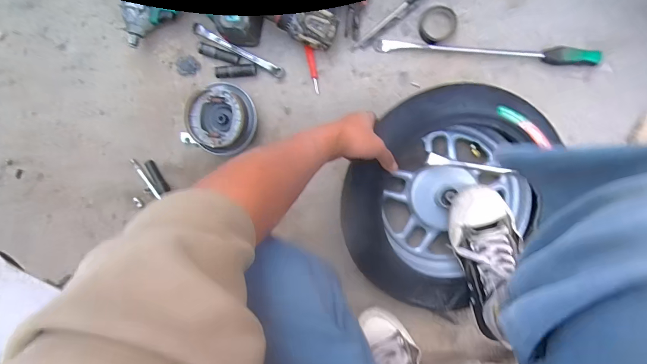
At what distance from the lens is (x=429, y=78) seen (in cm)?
60.0

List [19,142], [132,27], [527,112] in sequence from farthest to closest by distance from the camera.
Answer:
[19,142] → [132,27] → [527,112]

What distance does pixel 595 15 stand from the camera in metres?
0.585

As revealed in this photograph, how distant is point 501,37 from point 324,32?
318 mm

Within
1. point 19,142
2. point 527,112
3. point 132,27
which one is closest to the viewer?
point 527,112

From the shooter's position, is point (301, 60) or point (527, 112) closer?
point (527, 112)

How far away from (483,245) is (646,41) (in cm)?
46.0

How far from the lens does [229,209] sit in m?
0.240

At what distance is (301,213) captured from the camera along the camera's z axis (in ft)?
2.054

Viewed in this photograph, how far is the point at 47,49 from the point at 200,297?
0.696 m

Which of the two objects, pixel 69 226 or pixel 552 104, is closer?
pixel 552 104

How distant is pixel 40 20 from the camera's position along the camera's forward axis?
2.024ft

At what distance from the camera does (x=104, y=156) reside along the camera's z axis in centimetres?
64.4

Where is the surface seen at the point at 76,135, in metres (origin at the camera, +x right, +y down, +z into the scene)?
(-0.473, -0.088, 0.646)

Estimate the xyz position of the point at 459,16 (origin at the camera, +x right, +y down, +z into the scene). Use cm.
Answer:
(24.0, -29.0, 59.3)

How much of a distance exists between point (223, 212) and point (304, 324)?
0.521ft

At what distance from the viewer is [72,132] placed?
643 millimetres

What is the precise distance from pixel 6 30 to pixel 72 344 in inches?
29.88

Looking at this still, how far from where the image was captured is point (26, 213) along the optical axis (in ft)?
2.191

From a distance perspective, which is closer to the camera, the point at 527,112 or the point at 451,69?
the point at 527,112

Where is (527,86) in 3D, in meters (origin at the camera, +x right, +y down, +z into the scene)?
(0.358, -0.167, 0.591)

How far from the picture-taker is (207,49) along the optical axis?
60.0cm

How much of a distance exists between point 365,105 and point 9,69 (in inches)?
26.36
